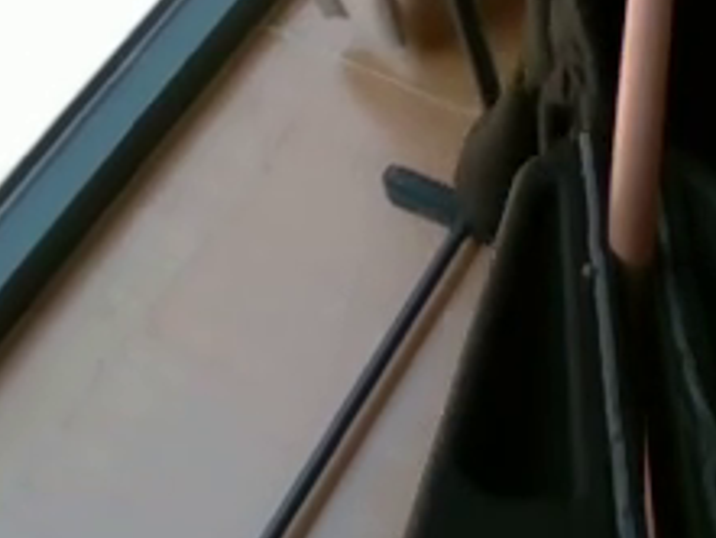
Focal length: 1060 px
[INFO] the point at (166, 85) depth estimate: 57 inches
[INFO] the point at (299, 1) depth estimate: 59 inches
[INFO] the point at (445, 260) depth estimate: 48 inches
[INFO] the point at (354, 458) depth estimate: 46 inches
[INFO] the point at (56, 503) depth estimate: 49 inches
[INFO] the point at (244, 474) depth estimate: 47 inches
